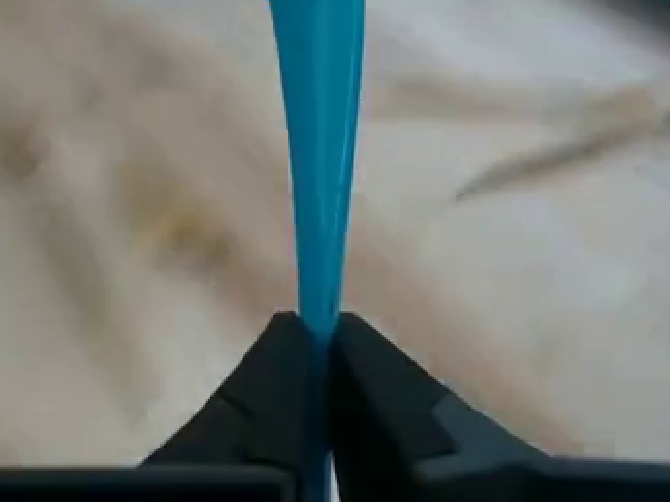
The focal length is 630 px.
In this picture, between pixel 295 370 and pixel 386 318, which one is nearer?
pixel 295 370

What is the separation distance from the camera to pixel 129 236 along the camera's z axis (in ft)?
0.89

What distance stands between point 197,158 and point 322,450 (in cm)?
24.0

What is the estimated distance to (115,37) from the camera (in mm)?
369

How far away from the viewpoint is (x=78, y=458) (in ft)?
0.67

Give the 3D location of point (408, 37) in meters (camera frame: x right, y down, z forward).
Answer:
(0.047, -0.141, 0.423)

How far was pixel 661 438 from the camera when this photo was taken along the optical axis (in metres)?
0.25

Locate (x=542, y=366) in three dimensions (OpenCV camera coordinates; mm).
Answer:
(81, 46, 265)

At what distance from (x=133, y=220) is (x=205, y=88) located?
0.11m

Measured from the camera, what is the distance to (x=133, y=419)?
0.22 meters

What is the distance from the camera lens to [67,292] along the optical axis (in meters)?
0.24

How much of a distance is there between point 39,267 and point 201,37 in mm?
198

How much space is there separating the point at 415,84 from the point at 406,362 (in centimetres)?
32.4

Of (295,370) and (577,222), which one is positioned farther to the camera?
(577,222)

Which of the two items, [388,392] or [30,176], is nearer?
[388,392]

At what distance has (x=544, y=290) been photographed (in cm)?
29.3

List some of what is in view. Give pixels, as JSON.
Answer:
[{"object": "turquoise handle", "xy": [318, 294]}]

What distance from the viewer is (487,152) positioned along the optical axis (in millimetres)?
354
